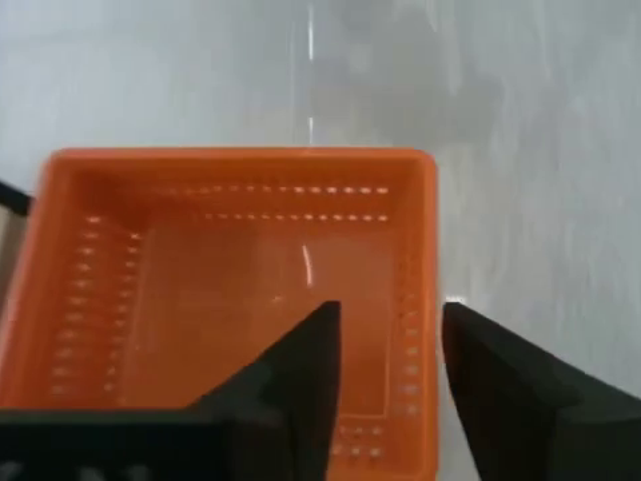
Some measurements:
[request] i need the depth for the spot at pixel <39, 19>
(in m)
[reply] Depth: 0.299 m.
[request] Compare the depth of the spot at pixel <415, 71> and the spot at pixel <398, 329>. Which is farther?
[reply] Looks like the spot at pixel <415, 71>.
[request] Report the depth value at the spot at pixel <488, 360>. (in m)
[reply] I'd say 0.075 m.
[request] Can you tell how far the spot at pixel <136, 87> is from the camera, in m?
[reply] 0.273 m, roughly.
[request] What's the camera depth reading for the spot at pixel <566, 84>, in m?
[reply] The camera is 0.233 m from the spot at pixel <566, 84>.
[request] How distant is the spot at pixel <39, 19> from the spot at pixel <398, 329>, in m?
[reply] 0.308 m
[request] Checking: how far is the spot at pixel <566, 213> from my camera right now, in m?
[reply] The camera is 0.214 m from the spot at pixel <566, 213>.
